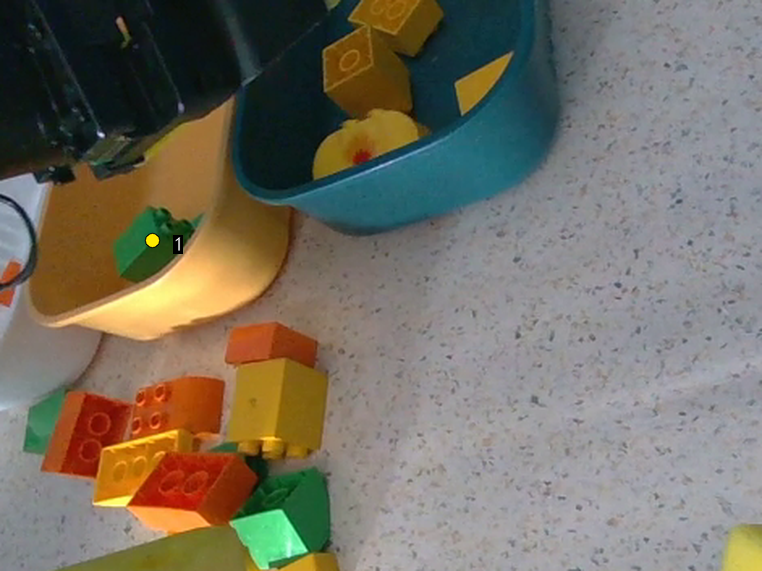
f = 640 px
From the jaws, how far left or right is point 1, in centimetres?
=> 19.5 left
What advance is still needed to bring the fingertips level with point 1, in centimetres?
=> 29.4
